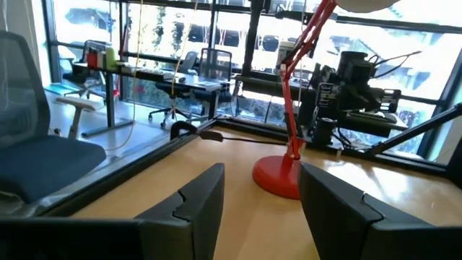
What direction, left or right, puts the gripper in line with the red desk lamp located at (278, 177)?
right
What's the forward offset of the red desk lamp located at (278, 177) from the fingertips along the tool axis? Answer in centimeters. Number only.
32.1
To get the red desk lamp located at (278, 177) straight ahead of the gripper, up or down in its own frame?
down
